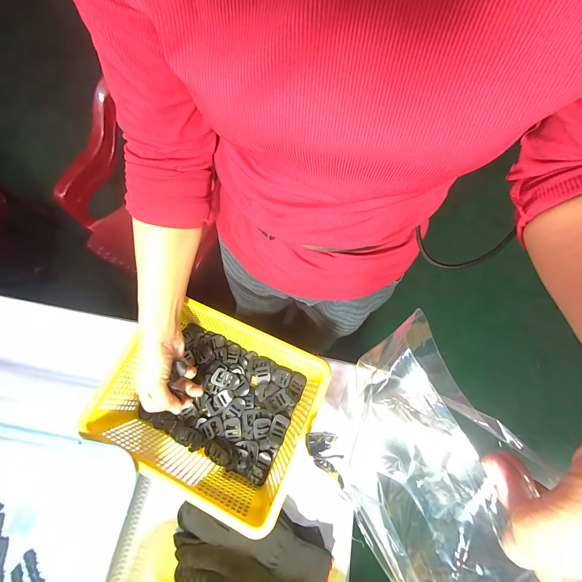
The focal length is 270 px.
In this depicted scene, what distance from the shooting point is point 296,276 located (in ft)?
1.128

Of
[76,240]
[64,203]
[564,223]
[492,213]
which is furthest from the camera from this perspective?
[76,240]

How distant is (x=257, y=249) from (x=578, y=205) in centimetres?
28.3

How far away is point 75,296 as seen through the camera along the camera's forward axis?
4.827 feet

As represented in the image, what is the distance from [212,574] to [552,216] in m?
0.514

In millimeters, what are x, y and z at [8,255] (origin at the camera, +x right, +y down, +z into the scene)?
(-1151, -144, 1108)

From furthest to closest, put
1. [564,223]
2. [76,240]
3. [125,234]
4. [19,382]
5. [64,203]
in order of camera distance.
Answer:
[76,240] → [125,234] → [64,203] → [19,382] → [564,223]

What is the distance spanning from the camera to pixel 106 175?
35.33 inches

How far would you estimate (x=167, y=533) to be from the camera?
1.213ft

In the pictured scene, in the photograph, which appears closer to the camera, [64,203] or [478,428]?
[478,428]

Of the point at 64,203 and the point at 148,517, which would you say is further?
the point at 64,203

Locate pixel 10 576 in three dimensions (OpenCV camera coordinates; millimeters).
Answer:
(-366, 372, 355)

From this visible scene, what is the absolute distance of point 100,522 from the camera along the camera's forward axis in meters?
0.406

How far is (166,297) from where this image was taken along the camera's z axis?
1.079 ft

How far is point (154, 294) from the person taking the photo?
1.067 feet

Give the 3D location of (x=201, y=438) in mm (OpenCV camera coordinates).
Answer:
(-130, 213, 393)

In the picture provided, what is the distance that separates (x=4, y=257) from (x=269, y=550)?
1427 mm

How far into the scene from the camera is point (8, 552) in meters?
0.364

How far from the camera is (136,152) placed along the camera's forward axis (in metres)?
0.272

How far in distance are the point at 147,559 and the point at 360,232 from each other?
1.633 feet

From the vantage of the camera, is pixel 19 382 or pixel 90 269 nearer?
pixel 19 382

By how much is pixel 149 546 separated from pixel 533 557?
1.503ft

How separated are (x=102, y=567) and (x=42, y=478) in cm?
15.4
